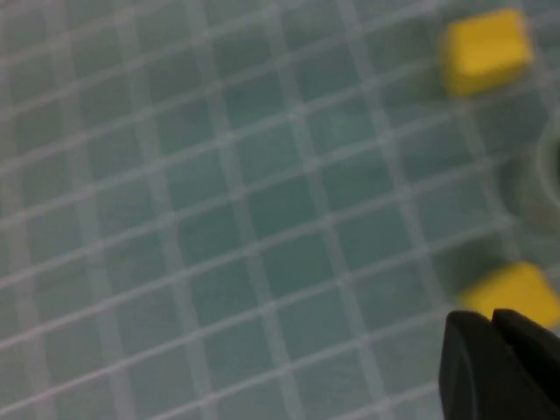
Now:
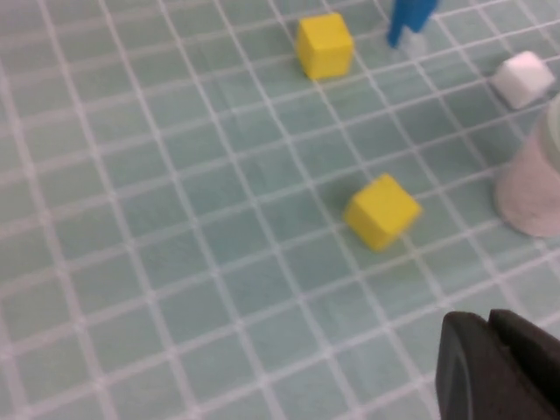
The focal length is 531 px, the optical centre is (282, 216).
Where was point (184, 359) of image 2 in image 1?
out of view
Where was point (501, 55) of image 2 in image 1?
out of view
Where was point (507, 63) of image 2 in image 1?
out of view
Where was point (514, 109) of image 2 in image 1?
out of view
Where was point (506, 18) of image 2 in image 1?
out of view
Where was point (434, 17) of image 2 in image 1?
out of view
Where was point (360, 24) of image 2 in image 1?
out of view
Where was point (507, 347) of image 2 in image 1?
on the gripper
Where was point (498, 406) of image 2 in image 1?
on the gripper
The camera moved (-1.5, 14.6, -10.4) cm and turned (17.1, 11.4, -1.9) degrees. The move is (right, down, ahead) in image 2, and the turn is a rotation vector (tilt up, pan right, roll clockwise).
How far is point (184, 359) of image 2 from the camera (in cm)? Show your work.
Match in image 1: out of view, so can't triangulate
Estimated depth ≈ 35.5 cm
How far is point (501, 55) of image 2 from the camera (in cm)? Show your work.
Match in image 1: out of view, so can't triangulate
Estimated depth ≈ 51.7 cm
